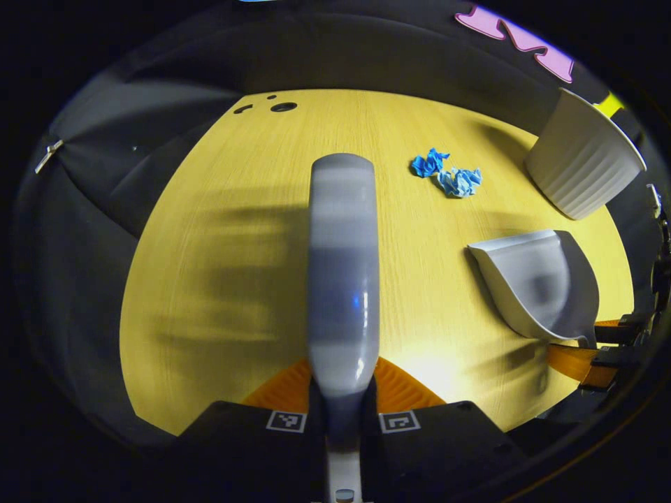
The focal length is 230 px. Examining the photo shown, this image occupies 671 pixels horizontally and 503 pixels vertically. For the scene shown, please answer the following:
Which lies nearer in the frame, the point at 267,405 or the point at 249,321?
the point at 267,405

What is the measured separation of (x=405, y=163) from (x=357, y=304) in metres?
0.256

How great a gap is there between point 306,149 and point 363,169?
203 millimetres

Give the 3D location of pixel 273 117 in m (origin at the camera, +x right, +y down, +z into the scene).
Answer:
(-0.118, -0.284, 0.337)

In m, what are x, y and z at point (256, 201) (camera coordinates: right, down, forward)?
(-0.091, -0.065, 0.238)

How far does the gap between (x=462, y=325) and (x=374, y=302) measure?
138 mm

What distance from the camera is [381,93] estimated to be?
411 millimetres

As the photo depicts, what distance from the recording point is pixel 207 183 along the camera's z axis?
25.3cm

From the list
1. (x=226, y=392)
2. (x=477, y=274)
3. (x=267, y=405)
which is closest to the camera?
(x=267, y=405)

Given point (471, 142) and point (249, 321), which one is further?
point (471, 142)

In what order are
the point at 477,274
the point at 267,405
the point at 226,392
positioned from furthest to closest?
the point at 477,274 → the point at 226,392 → the point at 267,405

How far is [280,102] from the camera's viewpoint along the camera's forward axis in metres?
0.375

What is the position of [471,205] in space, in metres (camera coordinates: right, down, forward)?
(0.176, -0.069, 0.247)

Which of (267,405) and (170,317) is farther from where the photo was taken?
(170,317)

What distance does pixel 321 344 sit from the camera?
9.7cm

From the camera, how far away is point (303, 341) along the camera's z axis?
17.1 cm

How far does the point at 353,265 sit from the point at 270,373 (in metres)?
0.135

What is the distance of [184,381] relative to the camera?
5.61 inches

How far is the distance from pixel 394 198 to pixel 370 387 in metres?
0.220

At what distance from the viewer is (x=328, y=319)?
0.099m

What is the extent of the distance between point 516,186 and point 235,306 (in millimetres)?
452

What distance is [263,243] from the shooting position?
8.40 inches

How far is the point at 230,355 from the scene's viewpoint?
162 mm
